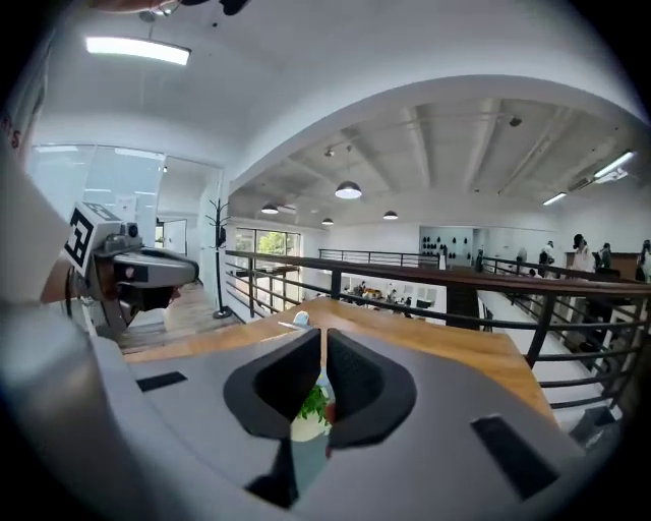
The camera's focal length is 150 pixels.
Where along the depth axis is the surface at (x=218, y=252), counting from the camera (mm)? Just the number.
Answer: 1940
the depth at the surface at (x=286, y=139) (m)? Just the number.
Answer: 1.274
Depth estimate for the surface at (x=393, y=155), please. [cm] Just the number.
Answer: 357.6
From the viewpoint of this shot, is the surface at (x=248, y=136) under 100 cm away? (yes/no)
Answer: No
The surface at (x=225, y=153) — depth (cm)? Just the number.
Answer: 193.8
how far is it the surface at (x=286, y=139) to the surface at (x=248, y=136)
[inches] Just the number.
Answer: 51.2
